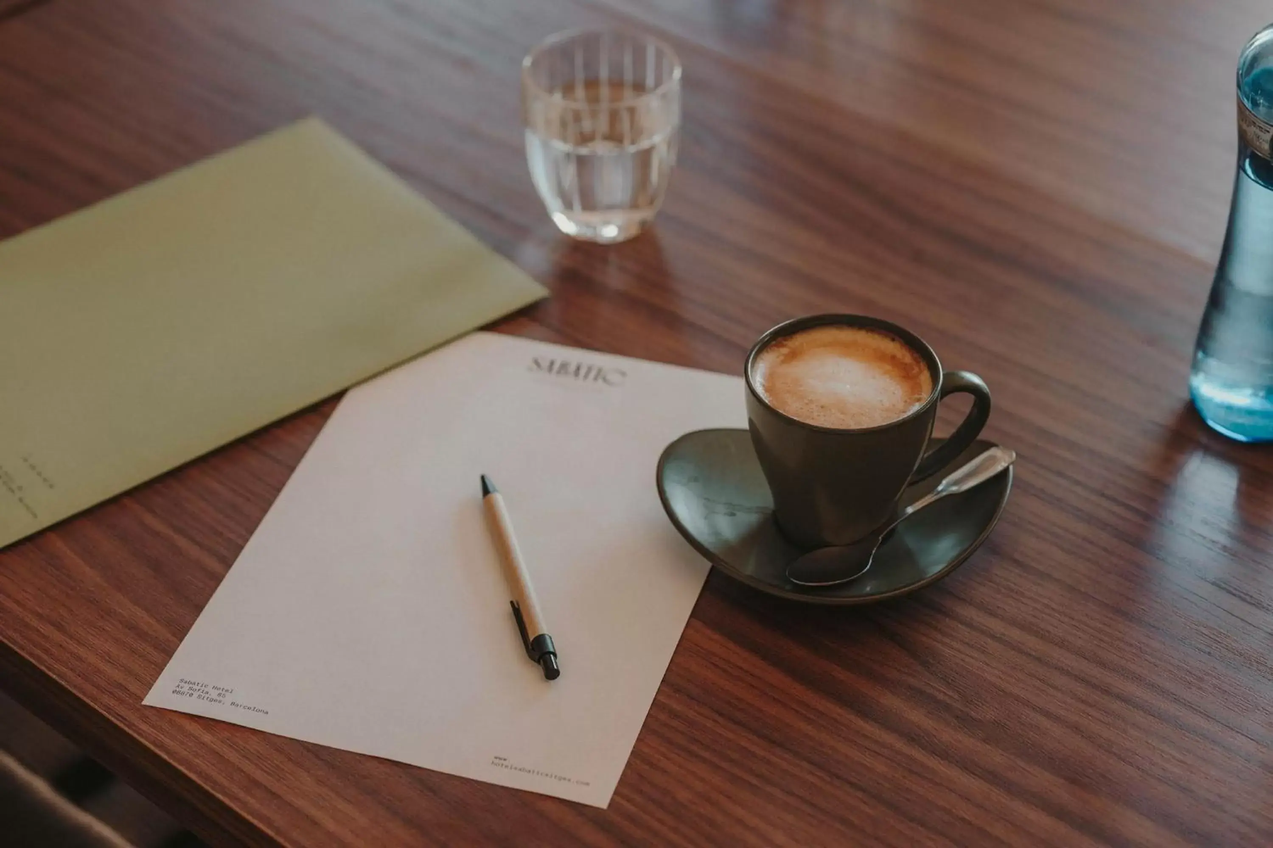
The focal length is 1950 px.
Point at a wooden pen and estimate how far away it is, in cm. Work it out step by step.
Location: (520, 584)
Opposite edges: (484, 474), (550, 678)
Span in the image = √((550 - 484)² + (678 - 474)²) = 214 px
Actual span ≈ 9.4 cm
Depth = focal length · actual span / span in the image = 1950 · 9.4 / 214 = 85.7 cm
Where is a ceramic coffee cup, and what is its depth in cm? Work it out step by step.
Location: (852, 458)
Opposite edges: (773, 491), (977, 377)
Span in the image = √((977 - 773)² + (491 - 377)²) = 234 px
Actual span ≈ 10.0 cm
Depth = focal length · actual span / span in the image = 1950 · 10.0 / 234 = 83.3 cm
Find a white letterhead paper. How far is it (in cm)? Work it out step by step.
Location: (434, 582)
Opposite edges: (154, 704), (740, 400)
Span in the image = √((740 - 154)² + (704 - 400)²) = 660 px
Actual span ≈ 29.6 cm
Depth = focal length · actual span / span in the image = 1950 · 29.6 / 660 = 87.5 cm
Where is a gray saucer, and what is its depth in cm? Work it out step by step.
Location: (763, 554)
Opposite edges: (661, 498), (979, 544)
Span in the image = √((979 - 661)² + (544 - 498)²) = 321 px
Actual span ≈ 14.4 cm
Depth = focal length · actual span / span in the image = 1950 · 14.4 / 321 = 87.5 cm
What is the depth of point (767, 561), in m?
0.854
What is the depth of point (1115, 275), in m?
1.019
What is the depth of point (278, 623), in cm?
85.5
